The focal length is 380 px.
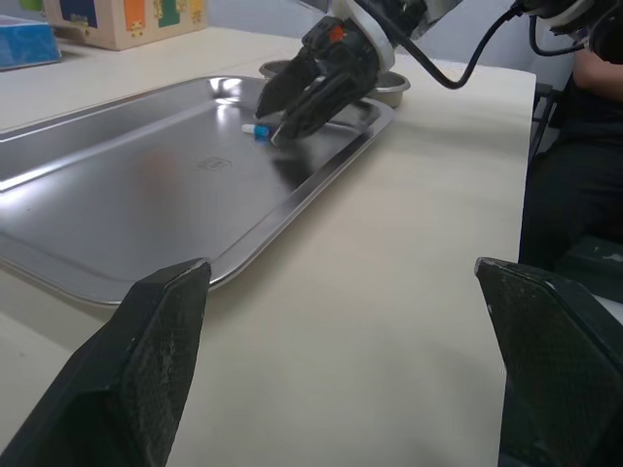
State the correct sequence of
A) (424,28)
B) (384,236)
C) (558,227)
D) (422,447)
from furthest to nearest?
1. (558,227)
2. (424,28)
3. (384,236)
4. (422,447)

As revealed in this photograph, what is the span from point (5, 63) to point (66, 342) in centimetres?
49.9

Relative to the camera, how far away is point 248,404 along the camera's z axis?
12.3 centimetres

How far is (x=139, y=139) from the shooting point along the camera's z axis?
306 millimetres

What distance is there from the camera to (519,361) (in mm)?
83

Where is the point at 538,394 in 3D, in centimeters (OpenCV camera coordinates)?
(4.5, 3.3, 7.7)

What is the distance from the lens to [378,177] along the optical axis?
0.882 feet

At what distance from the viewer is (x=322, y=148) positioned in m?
0.304

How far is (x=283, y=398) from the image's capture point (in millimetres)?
128

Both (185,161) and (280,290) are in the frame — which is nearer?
(280,290)

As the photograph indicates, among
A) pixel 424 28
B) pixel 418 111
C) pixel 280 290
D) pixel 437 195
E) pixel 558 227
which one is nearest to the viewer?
pixel 280 290

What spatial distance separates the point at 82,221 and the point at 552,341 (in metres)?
0.217

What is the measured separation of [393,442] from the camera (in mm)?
119

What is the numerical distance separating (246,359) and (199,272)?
2.34 inches

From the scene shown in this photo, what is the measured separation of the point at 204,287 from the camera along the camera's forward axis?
0.098 m

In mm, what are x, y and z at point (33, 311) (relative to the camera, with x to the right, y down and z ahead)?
(-110, 31, 148)

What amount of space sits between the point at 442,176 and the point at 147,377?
254 mm

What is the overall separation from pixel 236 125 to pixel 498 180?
0.723 feet

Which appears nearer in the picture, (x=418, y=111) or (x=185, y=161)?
(x=185, y=161)

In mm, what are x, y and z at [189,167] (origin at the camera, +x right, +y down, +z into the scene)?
(-88, -45, 266)

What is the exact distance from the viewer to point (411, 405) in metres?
0.130

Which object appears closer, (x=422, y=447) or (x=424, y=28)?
(x=422, y=447)

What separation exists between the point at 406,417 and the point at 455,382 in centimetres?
2.5
